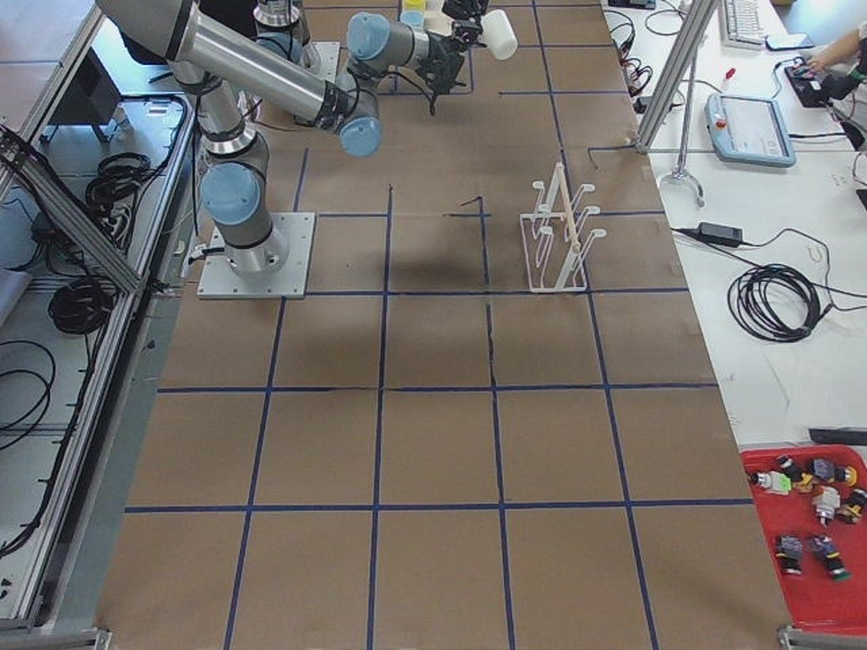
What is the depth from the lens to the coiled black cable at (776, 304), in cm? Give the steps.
Edge pixels: (747, 271), (804, 336)
Physical size ~ 20.3 cm
Apparent size = sqrt((804 - 747)**2 + (336 - 271)**2) = 86 px
Focal length ~ 500 px
Depth = focal length * physical size / apparent size = 500 * 20.3 / 86 = 118.0 cm
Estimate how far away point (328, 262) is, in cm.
122.7
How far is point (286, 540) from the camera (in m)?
0.917
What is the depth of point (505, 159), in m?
1.396
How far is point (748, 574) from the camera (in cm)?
87.9
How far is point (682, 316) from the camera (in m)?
1.142
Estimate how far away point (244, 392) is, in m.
1.060
